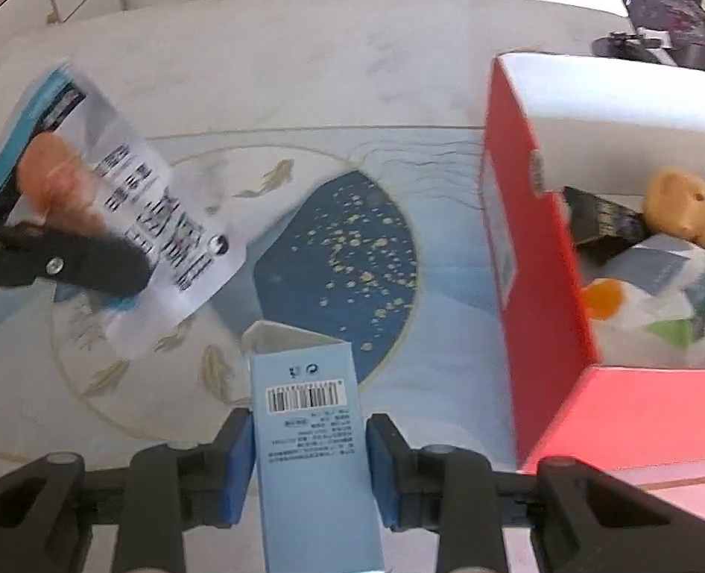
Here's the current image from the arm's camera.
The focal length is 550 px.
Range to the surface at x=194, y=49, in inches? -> About 21.4 inches.
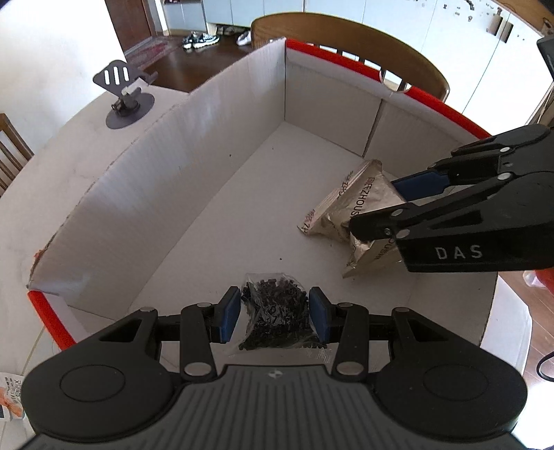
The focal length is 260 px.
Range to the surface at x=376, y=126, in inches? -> About 8.5 inches.
